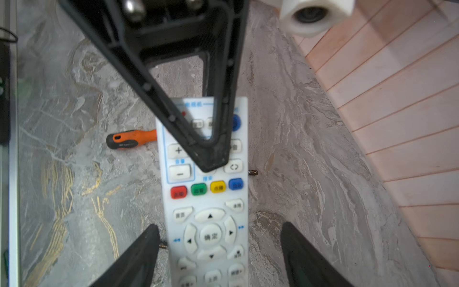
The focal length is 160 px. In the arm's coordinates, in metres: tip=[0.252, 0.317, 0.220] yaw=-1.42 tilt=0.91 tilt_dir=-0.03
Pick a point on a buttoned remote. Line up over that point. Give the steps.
Buttoned remote: at (207, 211)
Spot straight below the gripper: (216, 232)
Gap right in the image ≈ -0.007 m
Gap up in the image ≈ 0.011 m
Image right, in the arm's axes = (cos(yaw), sin(yaw)) = (cos(-1.42), sin(-1.42)) = (0.150, -0.989)
Image up, in the arm's axes = (-sin(yaw), cos(yaw)) = (0.989, 0.150)
Move = gap right × image right + gap up × image up = -0.007 × (0.150, -0.989) + 0.011 × (0.989, 0.150) = (0.010, 0.009) m
Goal = tip + move = (0.252, 0.317) + (0.010, 0.009) = (0.262, 0.326) m
Distance to move = √(0.010² + 0.009²) = 0.013 m
Lined up before moving (within 0.02 m)? 0.013 < 0.02, so yes
